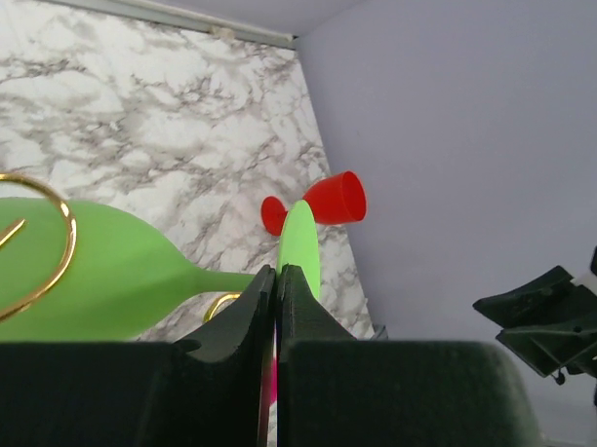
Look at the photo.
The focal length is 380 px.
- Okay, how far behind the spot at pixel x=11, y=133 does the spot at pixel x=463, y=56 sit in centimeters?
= 35.8
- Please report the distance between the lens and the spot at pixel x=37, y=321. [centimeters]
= 15.4
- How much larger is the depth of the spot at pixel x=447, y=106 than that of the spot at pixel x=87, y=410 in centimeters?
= 74.4
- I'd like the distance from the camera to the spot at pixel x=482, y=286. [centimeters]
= 82.7
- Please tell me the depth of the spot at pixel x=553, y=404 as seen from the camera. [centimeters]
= 82.9
